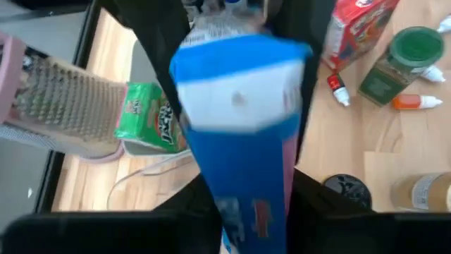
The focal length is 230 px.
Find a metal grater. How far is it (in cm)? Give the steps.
Position in the image: (61, 102)
Edges: (46, 147), (67, 63)
Size in the image = sqrt((67 - 46)^2 + (147 - 63)^2) = 87 px
Real size: about 12.8 cm
Depth = focal length * real size / size in the image = 230 * 12.8 / 87 = 33.8 cm
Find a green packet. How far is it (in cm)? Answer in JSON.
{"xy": [148, 126], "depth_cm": 27.8}
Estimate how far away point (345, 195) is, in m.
0.206
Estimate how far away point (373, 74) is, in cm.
27.0
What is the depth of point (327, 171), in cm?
31.5
